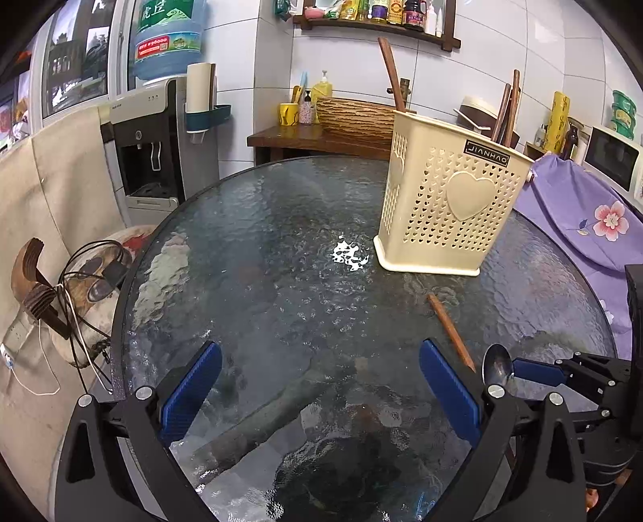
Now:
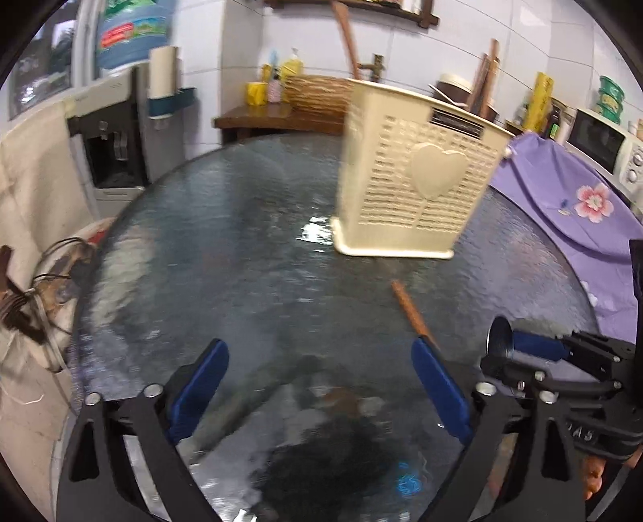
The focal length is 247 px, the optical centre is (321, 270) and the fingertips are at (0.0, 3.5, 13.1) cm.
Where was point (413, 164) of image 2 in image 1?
[449, 189]
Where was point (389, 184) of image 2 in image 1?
[428, 206]
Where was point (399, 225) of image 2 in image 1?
[435, 244]
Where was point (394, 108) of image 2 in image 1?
[434, 140]
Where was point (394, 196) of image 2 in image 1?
[432, 218]
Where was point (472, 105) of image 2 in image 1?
[498, 132]
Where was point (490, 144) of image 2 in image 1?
[515, 171]
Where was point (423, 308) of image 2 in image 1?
[455, 319]
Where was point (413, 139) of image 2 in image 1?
[450, 167]
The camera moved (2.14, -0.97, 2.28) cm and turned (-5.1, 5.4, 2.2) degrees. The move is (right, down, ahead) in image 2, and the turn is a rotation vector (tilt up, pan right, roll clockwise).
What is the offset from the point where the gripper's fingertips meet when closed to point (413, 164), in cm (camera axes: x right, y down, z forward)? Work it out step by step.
Match in image 1: (449, 189)
Lens distortion: too large to triangulate
Depth ≈ 16.7 cm
Right of the camera ≈ 7.0 cm
Down from the camera ≈ -8.1 cm
Offset = (right, down, depth) − fingertips = (7.0, -8.1, 16.7) − (0.0, 3.5, 13.1) = (7.0, -11.6, 3.6) cm
Between the fingers? no
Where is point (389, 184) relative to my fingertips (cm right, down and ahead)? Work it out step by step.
Match in image 1: (428, 206)
Lens distortion: too large to triangulate
Depth ≈ 18.2 cm
Right of the camera ≈ 5.4 cm
Down from the camera ≈ -6.8 cm
Offset = (right, down, depth) − fingertips = (5.4, -6.8, 18.2) − (0.0, 3.5, 13.1) = (5.4, -10.3, 5.1) cm
Between the fingers? no
